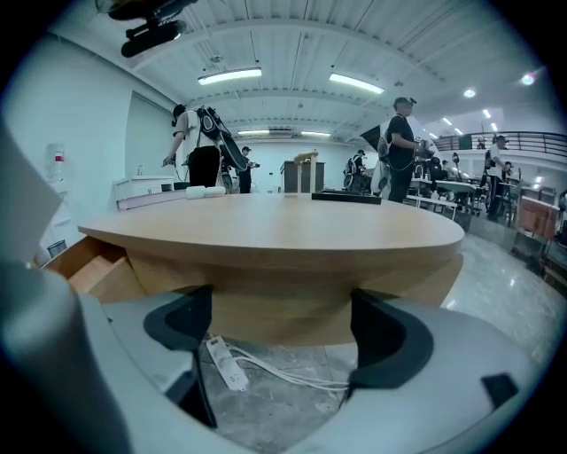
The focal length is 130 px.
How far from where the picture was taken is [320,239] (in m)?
0.080

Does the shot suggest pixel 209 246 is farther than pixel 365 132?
No

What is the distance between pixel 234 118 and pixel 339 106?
3.377 metres

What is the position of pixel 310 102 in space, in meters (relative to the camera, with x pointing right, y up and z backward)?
(0.782, 3.408, -2.941)

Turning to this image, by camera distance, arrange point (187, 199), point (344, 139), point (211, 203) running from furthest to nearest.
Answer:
point (344, 139) → point (187, 199) → point (211, 203)

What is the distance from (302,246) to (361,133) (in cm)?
640.9

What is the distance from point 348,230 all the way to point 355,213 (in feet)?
0.259

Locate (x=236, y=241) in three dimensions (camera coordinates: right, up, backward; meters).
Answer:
(-0.028, -0.011, -0.077)

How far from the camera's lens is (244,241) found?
0.256 feet

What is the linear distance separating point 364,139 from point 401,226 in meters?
7.005

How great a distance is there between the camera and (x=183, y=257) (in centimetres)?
7.8

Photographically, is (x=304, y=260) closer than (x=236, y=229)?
Yes

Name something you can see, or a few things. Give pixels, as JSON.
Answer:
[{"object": "white power strip", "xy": [226, 363]}]

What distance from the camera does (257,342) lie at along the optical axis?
10.4 cm

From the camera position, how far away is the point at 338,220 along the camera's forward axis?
0.123m

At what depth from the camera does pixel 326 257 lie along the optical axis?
6.9 cm

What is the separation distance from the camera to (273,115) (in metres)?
3.755

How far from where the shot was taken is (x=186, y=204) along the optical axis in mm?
280
